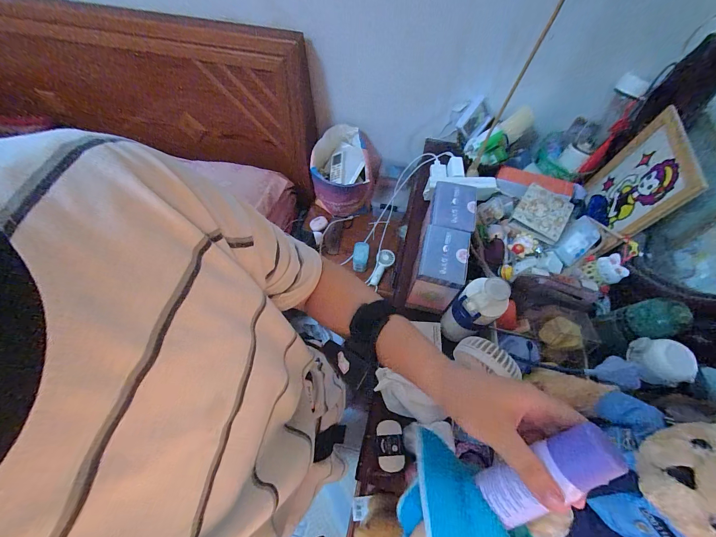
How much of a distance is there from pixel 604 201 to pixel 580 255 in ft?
0.566

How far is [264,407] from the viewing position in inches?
10.08

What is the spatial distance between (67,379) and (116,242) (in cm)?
6.6

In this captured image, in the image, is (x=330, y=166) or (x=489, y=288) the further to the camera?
(x=330, y=166)

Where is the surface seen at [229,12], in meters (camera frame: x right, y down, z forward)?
(-0.339, -0.676, 0.795)

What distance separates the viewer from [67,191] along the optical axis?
0.143m

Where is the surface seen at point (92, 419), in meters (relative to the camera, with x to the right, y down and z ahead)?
(-0.122, 0.069, 0.138)

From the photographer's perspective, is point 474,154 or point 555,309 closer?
point 555,309

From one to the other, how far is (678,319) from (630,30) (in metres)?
0.609

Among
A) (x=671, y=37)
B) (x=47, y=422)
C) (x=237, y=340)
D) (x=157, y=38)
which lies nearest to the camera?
(x=47, y=422)

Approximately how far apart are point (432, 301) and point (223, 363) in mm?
481

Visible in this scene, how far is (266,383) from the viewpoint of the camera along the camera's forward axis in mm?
254

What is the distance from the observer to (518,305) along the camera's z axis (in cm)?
57.7

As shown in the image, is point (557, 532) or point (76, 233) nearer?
point (76, 233)

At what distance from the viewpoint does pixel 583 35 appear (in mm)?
650

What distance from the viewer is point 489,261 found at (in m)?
0.675

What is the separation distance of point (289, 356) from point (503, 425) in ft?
0.648

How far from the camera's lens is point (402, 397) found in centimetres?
58.0

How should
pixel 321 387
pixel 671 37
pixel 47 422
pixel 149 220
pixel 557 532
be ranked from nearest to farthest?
1. pixel 47 422
2. pixel 149 220
3. pixel 557 532
4. pixel 321 387
5. pixel 671 37

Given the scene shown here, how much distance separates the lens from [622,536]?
0.334m

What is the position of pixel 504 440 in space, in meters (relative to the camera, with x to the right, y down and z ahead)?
(0.111, 0.130, 0.228)

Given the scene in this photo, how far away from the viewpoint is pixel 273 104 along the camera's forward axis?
0.837 m

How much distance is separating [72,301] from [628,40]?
1.002 meters
